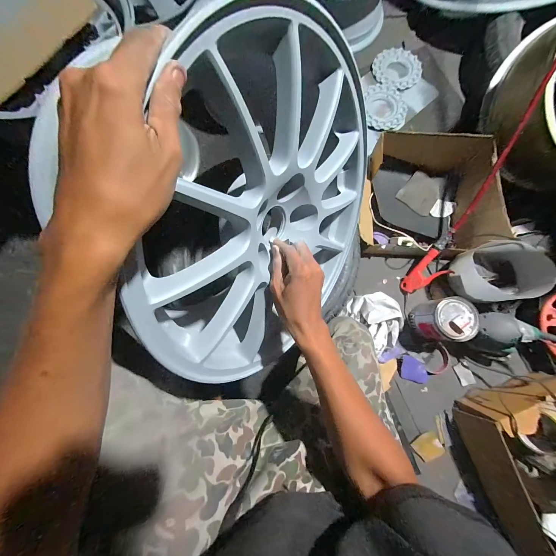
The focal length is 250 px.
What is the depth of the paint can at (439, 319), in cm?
65.3
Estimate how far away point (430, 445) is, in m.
0.667
